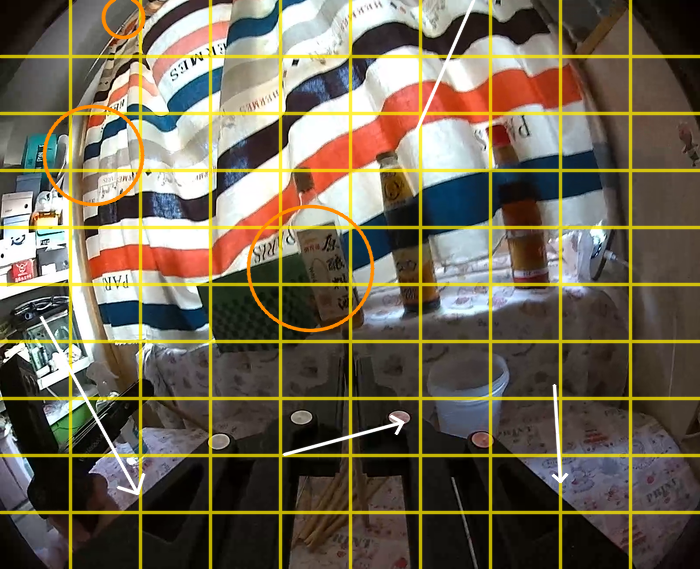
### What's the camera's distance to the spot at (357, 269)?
around 43.4 cm

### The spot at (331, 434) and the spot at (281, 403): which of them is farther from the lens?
the spot at (281, 403)

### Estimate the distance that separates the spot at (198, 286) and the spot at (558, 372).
around 60.5 cm

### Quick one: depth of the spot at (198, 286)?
around 41.5 cm

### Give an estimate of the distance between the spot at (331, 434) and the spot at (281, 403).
around 43.2 cm

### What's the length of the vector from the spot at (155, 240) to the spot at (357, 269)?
around 43.9 cm

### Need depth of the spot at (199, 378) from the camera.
around 51.5 cm

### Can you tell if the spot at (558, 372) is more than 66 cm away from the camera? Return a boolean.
false

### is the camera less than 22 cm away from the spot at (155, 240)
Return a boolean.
false

